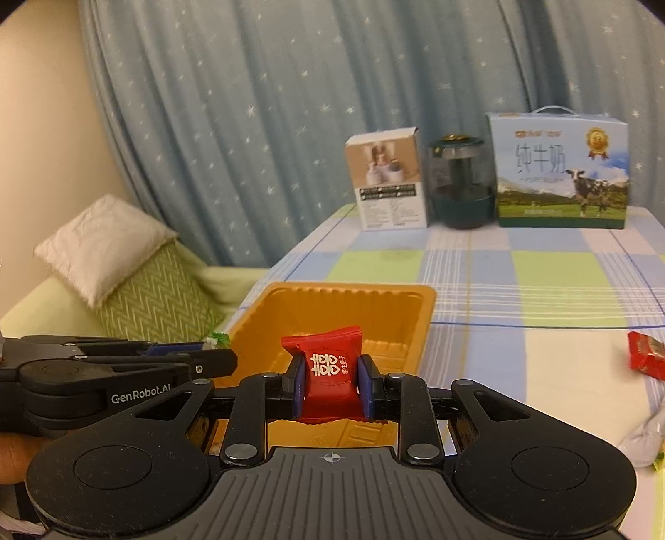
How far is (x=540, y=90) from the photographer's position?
0.462 meters

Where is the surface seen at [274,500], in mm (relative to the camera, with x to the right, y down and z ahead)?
(-10, 37, 44)

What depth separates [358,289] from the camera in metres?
0.350

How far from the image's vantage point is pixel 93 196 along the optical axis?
41.50 inches

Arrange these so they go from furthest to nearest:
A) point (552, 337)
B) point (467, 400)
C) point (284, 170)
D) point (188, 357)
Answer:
point (284, 170)
point (552, 337)
point (188, 357)
point (467, 400)

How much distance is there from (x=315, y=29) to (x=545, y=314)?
0.796 meters

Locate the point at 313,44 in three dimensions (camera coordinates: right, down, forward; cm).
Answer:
(-4.6, -62.0, 61.6)

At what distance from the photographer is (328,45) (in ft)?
1.989

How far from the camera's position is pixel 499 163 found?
448 millimetres

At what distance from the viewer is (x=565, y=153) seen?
0.380 meters

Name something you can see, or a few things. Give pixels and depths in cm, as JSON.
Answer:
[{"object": "red candy", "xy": [328, 370], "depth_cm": 13.5}, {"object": "worktop", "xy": [540, 291], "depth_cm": 34.5}]

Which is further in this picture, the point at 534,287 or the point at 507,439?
the point at 534,287

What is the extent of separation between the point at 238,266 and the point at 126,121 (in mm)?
830

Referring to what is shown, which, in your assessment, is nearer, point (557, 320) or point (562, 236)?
point (557, 320)

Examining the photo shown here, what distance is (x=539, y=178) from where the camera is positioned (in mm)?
427

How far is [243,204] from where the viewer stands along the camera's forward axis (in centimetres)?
108.9

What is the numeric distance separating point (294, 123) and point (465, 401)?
0.879 metres

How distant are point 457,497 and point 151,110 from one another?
54.59 inches
